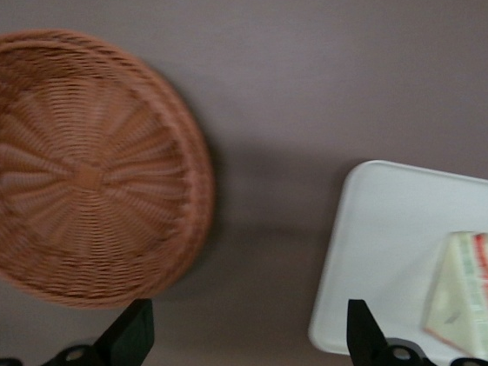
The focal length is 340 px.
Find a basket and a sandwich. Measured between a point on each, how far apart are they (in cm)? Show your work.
Basket: at (84, 167), depth: about 38.1 cm
Sandwich: at (471, 296), depth: about 36.8 cm
Offset in the image plane: about 45.5 cm
Depth offset = 38.1 - 36.8 = 1.3 cm
Distance = sqrt(offset in the image plane^2 + depth offset^2) = sqrt(45.5^2 + 1.3^2) = 45.5 cm
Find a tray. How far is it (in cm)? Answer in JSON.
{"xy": [388, 245], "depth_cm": 42.1}
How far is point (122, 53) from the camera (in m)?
0.309
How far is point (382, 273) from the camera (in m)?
0.432
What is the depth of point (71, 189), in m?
0.388
